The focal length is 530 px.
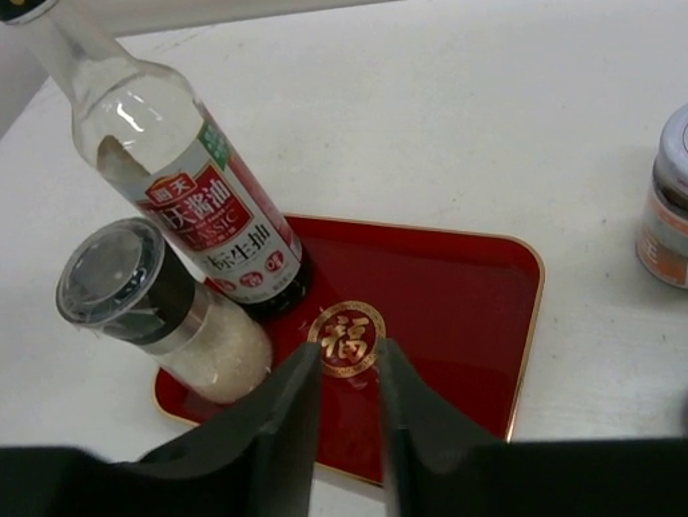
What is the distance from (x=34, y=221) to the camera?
1.802 ft

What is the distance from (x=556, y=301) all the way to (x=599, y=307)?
0.03m

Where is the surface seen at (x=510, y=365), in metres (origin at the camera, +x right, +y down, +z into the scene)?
(0.098, 0.063, 0.302)

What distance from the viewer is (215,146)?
27.6 cm

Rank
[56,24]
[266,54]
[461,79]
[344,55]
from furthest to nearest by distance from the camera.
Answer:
1. [266,54]
2. [344,55]
3. [461,79]
4. [56,24]

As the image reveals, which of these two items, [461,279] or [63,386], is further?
[63,386]

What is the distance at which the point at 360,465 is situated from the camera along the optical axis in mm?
300

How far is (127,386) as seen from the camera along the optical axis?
0.39m

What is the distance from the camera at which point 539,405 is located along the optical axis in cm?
28.8

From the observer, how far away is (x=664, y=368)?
0.28 m

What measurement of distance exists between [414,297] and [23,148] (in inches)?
21.31

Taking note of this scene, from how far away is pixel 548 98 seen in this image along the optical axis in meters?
0.41

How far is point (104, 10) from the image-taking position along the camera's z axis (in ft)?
2.45

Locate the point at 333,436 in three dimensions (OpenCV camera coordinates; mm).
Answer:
(-6, 108, 315)

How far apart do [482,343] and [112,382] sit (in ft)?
0.90

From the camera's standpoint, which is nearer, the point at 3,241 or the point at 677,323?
the point at 677,323

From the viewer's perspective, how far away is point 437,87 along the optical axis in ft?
1.50

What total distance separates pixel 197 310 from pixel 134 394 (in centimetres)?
13.9

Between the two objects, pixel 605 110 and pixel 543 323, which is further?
pixel 605 110

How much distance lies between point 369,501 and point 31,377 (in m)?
0.31

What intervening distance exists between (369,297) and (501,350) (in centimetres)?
9.7

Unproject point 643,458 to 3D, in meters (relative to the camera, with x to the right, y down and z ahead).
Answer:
(0.019, 0.013, 0.032)

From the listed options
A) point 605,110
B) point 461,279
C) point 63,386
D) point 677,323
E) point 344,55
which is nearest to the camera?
point 677,323
